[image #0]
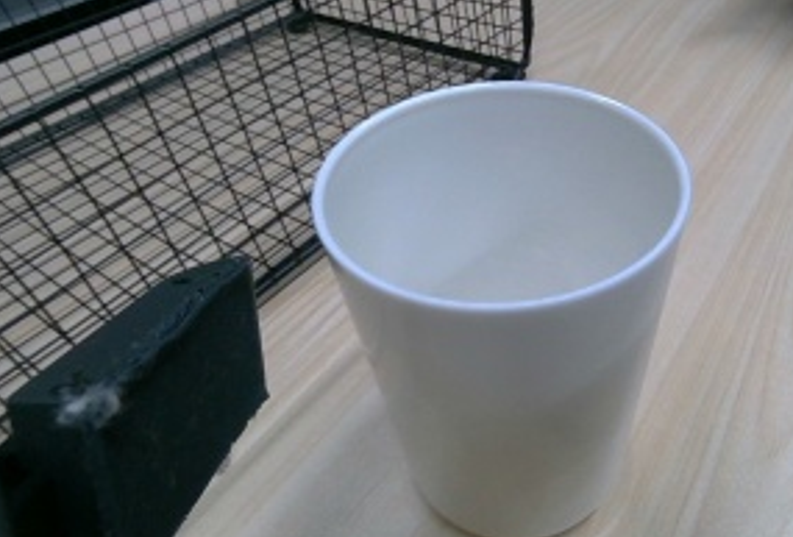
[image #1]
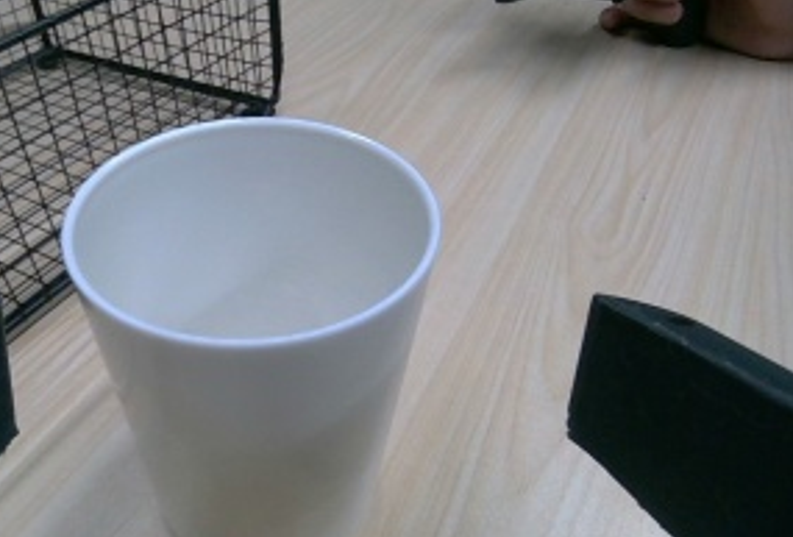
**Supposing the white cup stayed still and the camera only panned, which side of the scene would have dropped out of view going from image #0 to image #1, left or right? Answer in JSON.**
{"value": "left"}

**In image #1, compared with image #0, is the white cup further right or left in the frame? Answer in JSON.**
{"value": "left"}

